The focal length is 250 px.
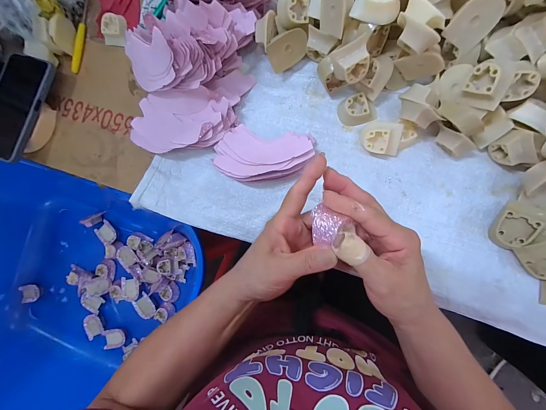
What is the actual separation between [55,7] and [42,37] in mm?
56

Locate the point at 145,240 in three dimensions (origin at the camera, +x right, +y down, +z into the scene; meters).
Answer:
(-0.306, 0.084, 0.602)

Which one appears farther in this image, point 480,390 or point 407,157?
point 407,157

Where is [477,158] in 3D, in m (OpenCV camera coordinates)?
(0.265, -0.060, 0.327)

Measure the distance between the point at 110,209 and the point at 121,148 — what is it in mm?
318

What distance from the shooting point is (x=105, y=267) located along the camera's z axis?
60.8cm

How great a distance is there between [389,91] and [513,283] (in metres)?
0.287

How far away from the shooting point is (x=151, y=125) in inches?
14.11

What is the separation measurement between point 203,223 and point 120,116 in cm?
21.7

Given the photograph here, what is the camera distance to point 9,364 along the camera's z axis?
57.2cm

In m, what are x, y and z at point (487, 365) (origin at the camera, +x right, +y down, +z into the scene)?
(0.768, 0.573, 0.899)

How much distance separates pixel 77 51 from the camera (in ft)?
1.339

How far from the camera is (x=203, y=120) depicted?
35.5cm

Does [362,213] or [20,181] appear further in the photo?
[20,181]

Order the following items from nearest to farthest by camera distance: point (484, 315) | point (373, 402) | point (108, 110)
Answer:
1. point (373, 402)
2. point (484, 315)
3. point (108, 110)

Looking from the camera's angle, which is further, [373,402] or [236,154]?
[236,154]

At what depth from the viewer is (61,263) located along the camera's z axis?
66.2 cm

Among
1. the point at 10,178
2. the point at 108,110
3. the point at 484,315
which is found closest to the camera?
the point at 484,315

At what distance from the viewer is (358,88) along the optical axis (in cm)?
35.1

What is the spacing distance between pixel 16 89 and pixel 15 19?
0.349 ft

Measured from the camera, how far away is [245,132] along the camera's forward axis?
0.352 meters

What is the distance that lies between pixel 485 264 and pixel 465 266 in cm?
2.5

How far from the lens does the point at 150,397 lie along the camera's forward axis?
251 millimetres
